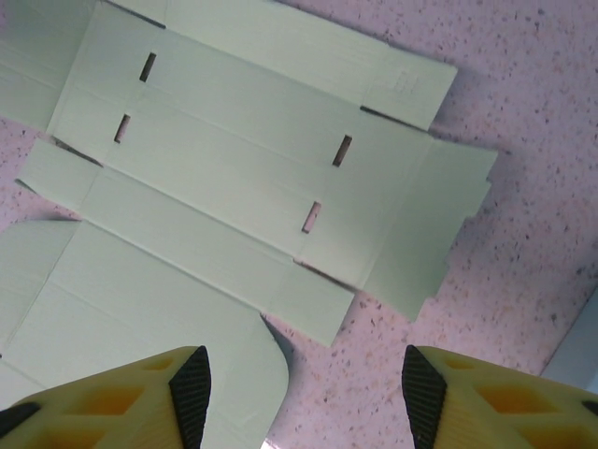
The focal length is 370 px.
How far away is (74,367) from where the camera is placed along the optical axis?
0.773ft

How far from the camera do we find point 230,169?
24.2cm

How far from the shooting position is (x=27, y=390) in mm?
237

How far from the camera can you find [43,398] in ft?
0.211

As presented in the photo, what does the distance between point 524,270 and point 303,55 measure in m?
0.196

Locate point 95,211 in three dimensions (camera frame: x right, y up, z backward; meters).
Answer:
(-0.139, 0.011, -0.248)

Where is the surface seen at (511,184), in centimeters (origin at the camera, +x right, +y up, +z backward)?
(12.9, 2.7, -22.3)

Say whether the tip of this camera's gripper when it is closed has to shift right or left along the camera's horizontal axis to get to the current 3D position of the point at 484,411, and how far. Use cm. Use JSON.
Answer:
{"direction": "right", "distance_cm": 2.9}

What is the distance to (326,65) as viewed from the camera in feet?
0.798

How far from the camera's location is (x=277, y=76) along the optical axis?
24.6cm

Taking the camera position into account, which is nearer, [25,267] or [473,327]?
[473,327]

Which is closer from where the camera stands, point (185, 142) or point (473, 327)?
point (473, 327)

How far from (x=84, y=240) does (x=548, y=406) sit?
264 millimetres

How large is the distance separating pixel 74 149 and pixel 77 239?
6.5 centimetres

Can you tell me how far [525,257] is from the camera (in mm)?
217

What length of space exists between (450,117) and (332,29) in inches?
3.89

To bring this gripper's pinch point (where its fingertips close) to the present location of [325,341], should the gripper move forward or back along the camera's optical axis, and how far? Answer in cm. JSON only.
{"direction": "forward", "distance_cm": 12.8}

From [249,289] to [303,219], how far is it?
5.6 centimetres

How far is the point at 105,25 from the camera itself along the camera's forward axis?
263 millimetres

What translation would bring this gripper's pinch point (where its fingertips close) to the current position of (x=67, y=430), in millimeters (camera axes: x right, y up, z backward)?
(-38, 3, 36)

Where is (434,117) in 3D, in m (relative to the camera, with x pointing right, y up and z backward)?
(0.085, 0.071, -0.232)

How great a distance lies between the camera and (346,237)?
9.02 inches

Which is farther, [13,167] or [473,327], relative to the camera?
[13,167]

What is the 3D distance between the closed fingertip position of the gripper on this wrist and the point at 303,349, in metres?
0.137
